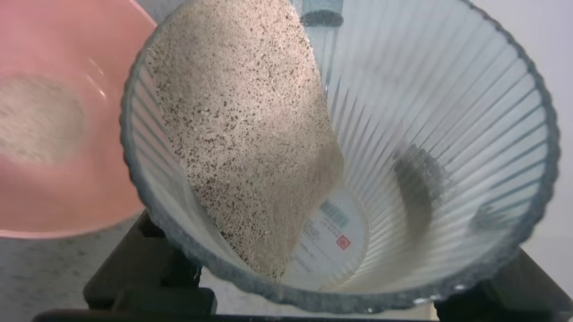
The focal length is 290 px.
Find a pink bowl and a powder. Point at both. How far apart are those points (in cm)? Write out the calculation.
Pink bowl: pixel (72, 40), depth ≈ 19.3 cm
Powder: pixel (40, 107), depth ≈ 19.1 cm
Difference in the image plane ≈ 5.0 cm
Depth difference = 19.3 - 19.1 = 0.2 cm
Straight-line distance = √(difference in the image plane² + depth difference²) = √(5.0² + 0.2²) = 5.0 cm
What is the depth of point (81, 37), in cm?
19.4
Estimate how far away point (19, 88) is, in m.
0.18
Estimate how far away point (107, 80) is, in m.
0.21
